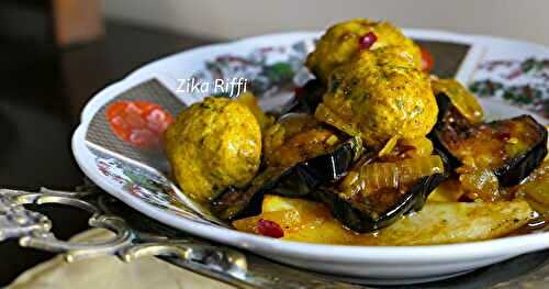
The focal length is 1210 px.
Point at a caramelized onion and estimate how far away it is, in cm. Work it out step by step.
Position in the image: (392, 174)
Edges: (342, 185), (443, 163)
Size in the image = √((443 − 342)² + (185 − 163)²) = 103 px
Actual size ≈ 3.8 cm
Distance from the camera = focal length × actual size / size in the image = 1210 × 3.8 / 103 = 44.6 cm
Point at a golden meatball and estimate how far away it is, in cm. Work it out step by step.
Position in the image: (379, 98)
Edges: (324, 95), (435, 101)
Size in the image = √((435 − 324)² + (101 − 95)²) = 111 px
Actual size ≈ 4.1 cm
Distance from the camera = focal length × actual size / size in the image = 1210 × 4.1 / 111 = 44.7 cm
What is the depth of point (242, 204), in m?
0.464
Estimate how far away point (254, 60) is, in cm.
60.5
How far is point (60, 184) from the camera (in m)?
0.604
